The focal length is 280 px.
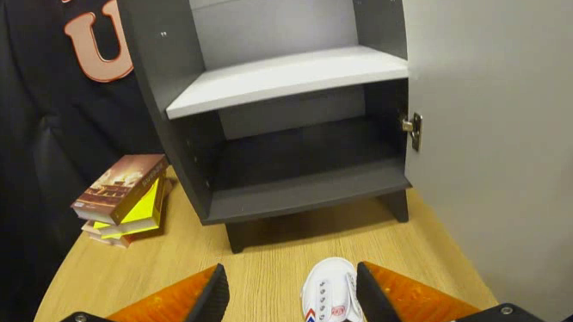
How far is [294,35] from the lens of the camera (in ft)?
1.72

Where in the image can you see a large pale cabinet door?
(535,115)

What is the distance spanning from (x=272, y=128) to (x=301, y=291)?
1.402ft

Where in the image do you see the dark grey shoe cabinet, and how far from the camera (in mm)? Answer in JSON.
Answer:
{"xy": [268, 56], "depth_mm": 547}

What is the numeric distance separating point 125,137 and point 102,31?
1.347 ft

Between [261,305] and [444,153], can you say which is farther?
[261,305]

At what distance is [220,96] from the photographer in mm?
342

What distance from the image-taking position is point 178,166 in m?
0.36

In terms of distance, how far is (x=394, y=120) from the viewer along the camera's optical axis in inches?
18.39

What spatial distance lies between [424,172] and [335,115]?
34.8cm

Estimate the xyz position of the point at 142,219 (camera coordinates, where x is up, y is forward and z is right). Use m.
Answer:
(-0.139, 0.517, -0.297)

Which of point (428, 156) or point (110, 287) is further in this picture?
point (110, 287)

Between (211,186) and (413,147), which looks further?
(211,186)

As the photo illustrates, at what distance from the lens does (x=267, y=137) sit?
648 millimetres

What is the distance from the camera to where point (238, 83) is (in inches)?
15.25

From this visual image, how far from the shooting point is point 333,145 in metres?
0.56

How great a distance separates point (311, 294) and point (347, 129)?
0.41m

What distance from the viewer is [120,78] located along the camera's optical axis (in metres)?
0.73

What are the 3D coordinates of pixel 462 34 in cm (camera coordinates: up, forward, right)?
(13.3, 19.7, 16.1)

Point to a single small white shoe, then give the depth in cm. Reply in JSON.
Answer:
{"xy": [332, 315], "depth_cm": 29.1}

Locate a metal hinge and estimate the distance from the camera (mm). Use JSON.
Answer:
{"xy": [414, 130], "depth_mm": 364}
